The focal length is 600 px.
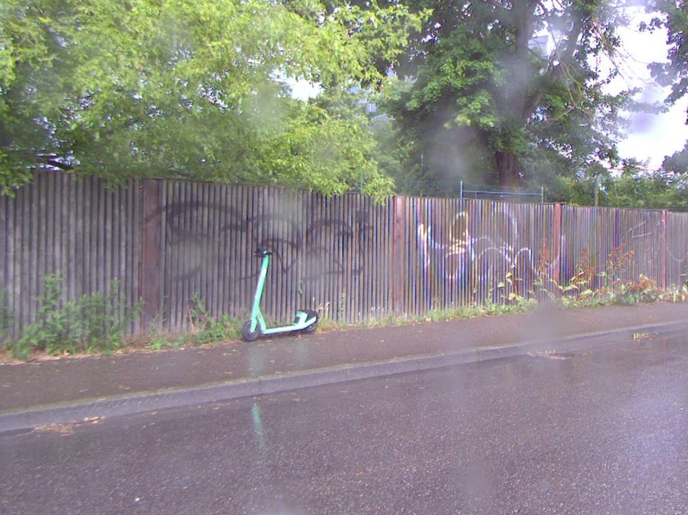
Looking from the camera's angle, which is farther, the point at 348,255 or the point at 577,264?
the point at 577,264

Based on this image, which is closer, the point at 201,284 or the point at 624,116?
the point at 201,284

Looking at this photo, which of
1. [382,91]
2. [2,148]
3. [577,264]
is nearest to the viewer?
[382,91]

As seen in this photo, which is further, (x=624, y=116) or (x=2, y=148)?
(x=624, y=116)

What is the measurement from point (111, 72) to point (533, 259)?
896cm

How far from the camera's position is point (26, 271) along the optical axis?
743 centimetres

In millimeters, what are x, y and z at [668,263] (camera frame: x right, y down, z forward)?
(8227, 160, 14438)

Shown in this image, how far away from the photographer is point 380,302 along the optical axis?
32.6 feet

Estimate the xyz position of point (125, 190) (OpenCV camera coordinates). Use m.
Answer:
(-2.77, -0.83, 7.90)

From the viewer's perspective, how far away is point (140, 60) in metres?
5.36

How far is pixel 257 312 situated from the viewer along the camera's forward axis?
315 inches

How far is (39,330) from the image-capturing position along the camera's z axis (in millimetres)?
7164

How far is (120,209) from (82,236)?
0.54 meters

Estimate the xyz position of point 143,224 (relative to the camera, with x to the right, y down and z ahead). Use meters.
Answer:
(-2.59, -0.42, 8.04)

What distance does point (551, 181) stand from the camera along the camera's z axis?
4046 centimetres

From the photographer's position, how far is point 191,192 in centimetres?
830

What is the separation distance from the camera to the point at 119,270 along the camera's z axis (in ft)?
25.8

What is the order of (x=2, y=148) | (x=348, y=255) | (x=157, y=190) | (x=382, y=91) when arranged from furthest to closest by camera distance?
(x=348, y=255) → (x=157, y=190) → (x=2, y=148) → (x=382, y=91)

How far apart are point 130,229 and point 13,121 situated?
177cm

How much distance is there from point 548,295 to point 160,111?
802 centimetres

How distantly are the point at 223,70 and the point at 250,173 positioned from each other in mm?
1935

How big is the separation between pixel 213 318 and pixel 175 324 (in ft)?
1.63

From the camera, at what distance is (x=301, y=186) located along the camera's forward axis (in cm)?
916
